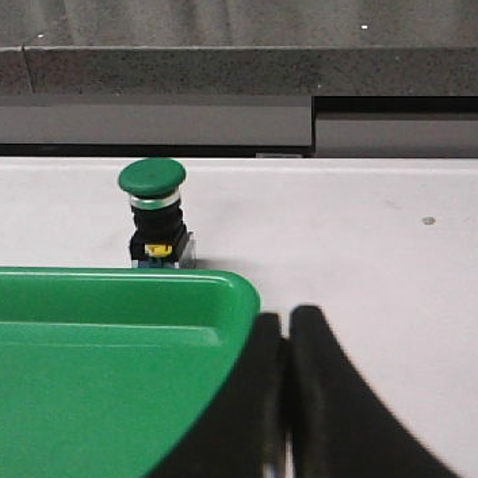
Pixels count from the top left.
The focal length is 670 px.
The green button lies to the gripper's left.
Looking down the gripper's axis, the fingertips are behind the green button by 25.4 centimeters.
